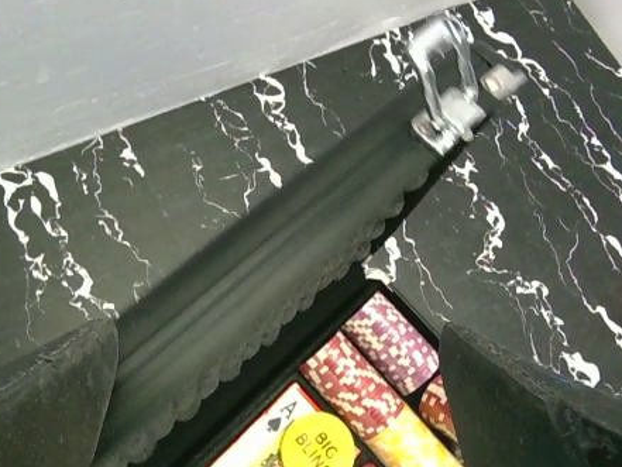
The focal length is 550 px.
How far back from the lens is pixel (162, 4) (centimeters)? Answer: 35.5 centimeters
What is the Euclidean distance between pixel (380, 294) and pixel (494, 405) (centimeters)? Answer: 28.7 centimeters
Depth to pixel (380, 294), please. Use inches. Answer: 15.6 inches
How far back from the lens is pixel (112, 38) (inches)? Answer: 14.0 inches
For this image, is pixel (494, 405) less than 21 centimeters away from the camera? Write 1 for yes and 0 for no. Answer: 1
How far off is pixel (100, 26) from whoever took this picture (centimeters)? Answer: 34.0 centimeters
